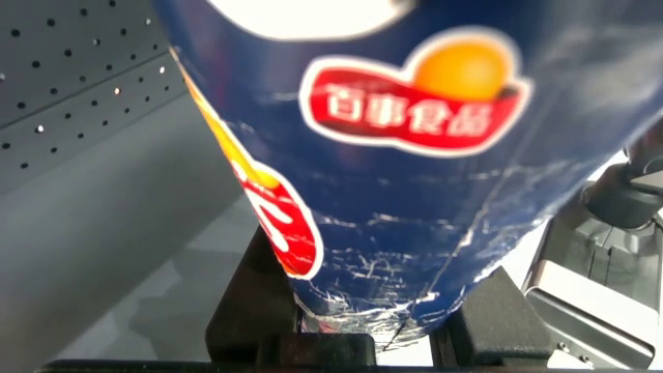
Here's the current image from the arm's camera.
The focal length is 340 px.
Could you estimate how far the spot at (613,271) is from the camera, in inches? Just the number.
16.1
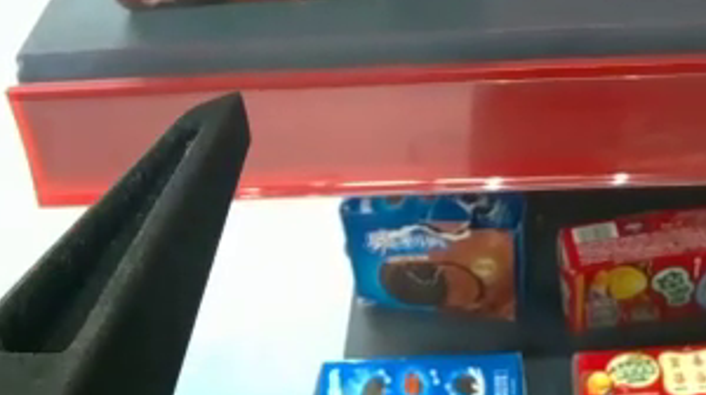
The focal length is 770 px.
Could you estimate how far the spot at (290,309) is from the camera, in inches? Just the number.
45.3
